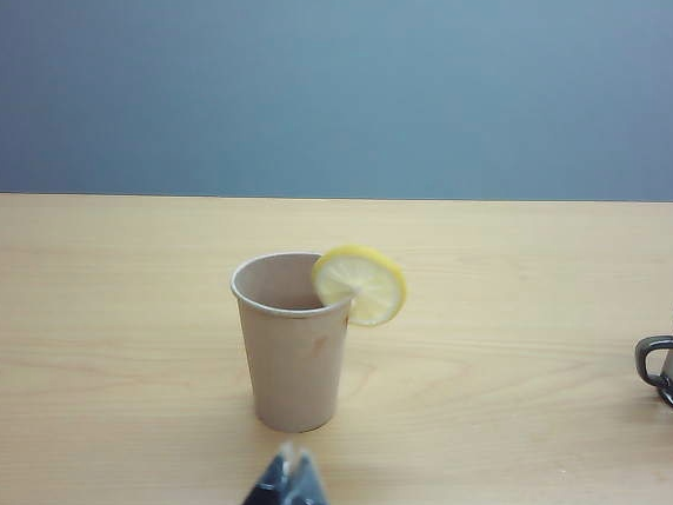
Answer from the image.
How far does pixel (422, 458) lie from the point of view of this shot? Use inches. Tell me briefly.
The depth of pixel (422, 458) is 12.2 in.

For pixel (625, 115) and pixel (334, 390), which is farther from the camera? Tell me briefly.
Of pixel (625, 115) and pixel (334, 390), the one sitting further away is pixel (625, 115).

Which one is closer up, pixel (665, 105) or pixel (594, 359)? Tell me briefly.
Between pixel (665, 105) and pixel (594, 359), the one more in the foreground is pixel (594, 359).

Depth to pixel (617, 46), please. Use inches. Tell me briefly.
The camera sees pixel (617, 46) at a depth of 25.8 in.

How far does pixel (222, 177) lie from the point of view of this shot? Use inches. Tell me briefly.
Measured from the camera, pixel (222, 177) is 27.9 in away.

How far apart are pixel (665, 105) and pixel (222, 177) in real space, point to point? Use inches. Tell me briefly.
A string stretched from pixel (665, 105) to pixel (222, 177) would measure 22.8 in.

